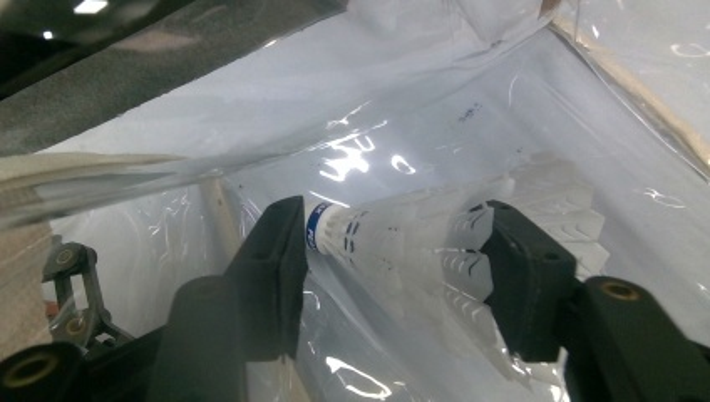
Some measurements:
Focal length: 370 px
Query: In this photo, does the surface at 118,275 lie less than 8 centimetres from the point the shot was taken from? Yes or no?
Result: no
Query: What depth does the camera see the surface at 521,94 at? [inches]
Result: 8.5 inches
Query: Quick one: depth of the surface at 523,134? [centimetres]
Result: 20.7 centimetres
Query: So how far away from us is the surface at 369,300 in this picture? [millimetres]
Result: 182 millimetres
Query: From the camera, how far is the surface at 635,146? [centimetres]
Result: 19.7 centimetres
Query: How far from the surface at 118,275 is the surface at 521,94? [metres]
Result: 0.257 metres
